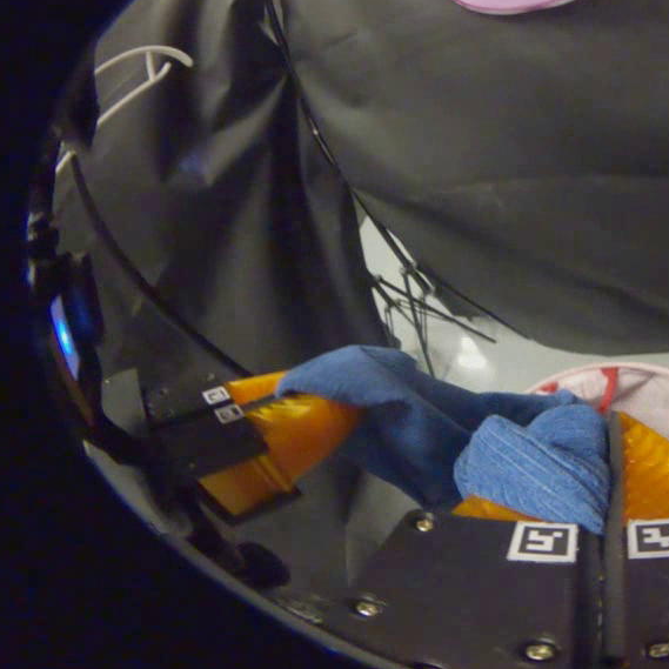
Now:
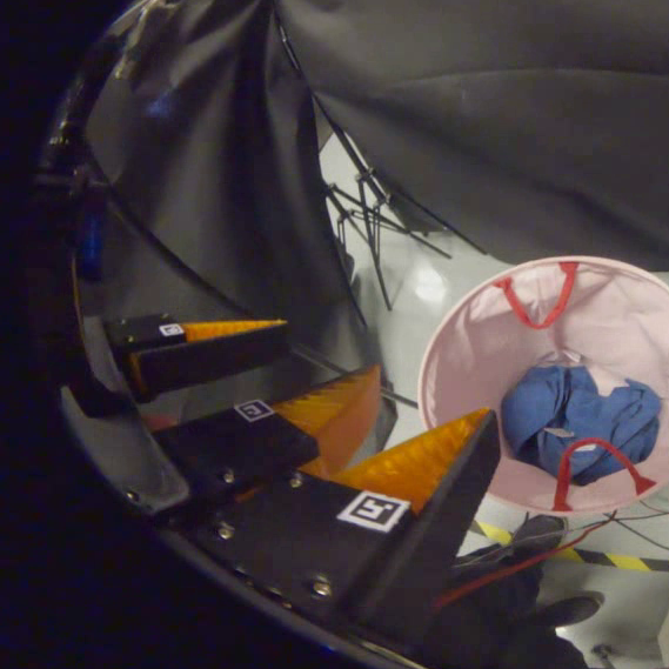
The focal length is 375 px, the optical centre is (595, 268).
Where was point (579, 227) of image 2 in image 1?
[616, 317]
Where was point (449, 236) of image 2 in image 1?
[492, 323]
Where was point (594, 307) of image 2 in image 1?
[636, 398]
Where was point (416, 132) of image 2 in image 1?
[456, 233]
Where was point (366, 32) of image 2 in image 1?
[396, 137]
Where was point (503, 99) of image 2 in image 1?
[537, 206]
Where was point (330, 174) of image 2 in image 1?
[375, 267]
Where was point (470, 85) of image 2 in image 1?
[504, 192]
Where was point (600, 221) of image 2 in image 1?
[635, 311]
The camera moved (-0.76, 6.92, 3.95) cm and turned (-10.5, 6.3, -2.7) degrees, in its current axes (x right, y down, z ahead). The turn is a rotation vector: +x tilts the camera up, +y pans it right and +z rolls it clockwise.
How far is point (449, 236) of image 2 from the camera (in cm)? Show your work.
Same point in image 1: (492, 323)
Lens distortion: too large to triangulate
Estimated depth: about 109.5 cm
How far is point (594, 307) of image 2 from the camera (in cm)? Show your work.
Same point in image 1: (636, 398)
Lens distortion: too large to triangulate
Estimated depth: about 61.1 cm
